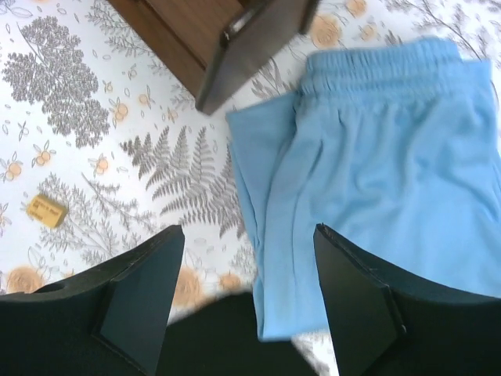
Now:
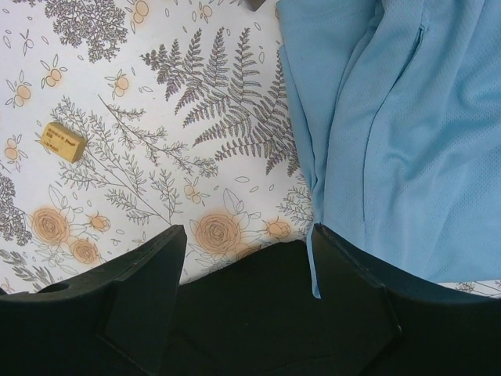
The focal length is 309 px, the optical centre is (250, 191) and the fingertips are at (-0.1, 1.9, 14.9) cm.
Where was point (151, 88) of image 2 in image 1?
[126, 168]
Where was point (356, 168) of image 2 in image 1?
[287, 234]
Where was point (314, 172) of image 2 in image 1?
[256, 236]
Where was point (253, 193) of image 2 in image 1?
[209, 252]
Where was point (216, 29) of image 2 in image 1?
[180, 126]
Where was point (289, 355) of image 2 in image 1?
out of view
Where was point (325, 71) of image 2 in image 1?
[262, 161]
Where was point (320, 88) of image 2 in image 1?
[259, 173]
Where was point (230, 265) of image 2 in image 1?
[190, 314]
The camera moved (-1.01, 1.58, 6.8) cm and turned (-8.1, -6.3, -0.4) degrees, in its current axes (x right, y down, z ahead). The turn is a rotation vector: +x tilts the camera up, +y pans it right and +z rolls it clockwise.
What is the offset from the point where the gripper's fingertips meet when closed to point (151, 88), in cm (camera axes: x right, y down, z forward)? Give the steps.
Match in image 1: (126, 168)
Lens distortion: small
Corrected for the turn = (126, 168) rotated by (8.1, 6.3, 0.4) degrees = (162, 124)
Shift in y = 124 − 88 = 36 px
Pixels from centre = 124 − 191 = -67 px
Depth = (focal length × move down − pixels from centre × move ahead) ÷ shift = (309 × 1.58 − (-67) × 6.8) ÷ 36 = (488.22 − (-455.6)) ÷ 36 = 943.82 ÷ 36 = 26.2 cm
Right of the camera = (x − centre x) × depth ÷ focal length = (151 − 250) × 26.2 ÷ 309 = -8.4 cm
Down from the camera = (y − centre y) × depth ÷ focal length = (88 − 191) × 26.2 ÷ 309 = -8.7 cm
From the fingertips = (right, down, depth) − fingertips = (-8.4, -8.7, 26.2) − (-0.1, 1.9, 14.9) = (-8.3, -10.6, 11.3) cm
Is that point where the fingertips would close? no
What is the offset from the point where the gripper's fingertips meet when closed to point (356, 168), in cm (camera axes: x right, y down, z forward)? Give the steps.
Match in image 1: (287, 234)
Lens distortion: small
Corrected for the turn = (287, 234) rotated by (8.1, 6.3, 0.4) degrees = (321, 191)
Shift in x = 321 − 356 = -35 px
Pixels from centre = 321 − 250 = 71 px
Depth = (focal length × move right − pixels from centre × move ahead) ÷ shift = (309 × (-1.01) − 71 × 6.8) ÷ (-35) = (-312.09 − 482.8) ÷ (-35) = -794.89 ÷ (-35) = 22.7 cm
Right of the camera = (x − centre x) × depth ÷ focal length = (356 − 250) × 22.7 ÷ 309 = 7.8 cm
Down from the camera = (y − centre y) × depth ÷ focal length = (168 − 191) × 22.7 ÷ 309 = -1.7 cm
From the fingertips = (right, down, depth) − fingertips = (7.8, -1.7, 22.7) − (-0.1, 1.9, 14.9) = (7.9, -3.6, 7.8) cm
Is that point where the fingertips would close? no
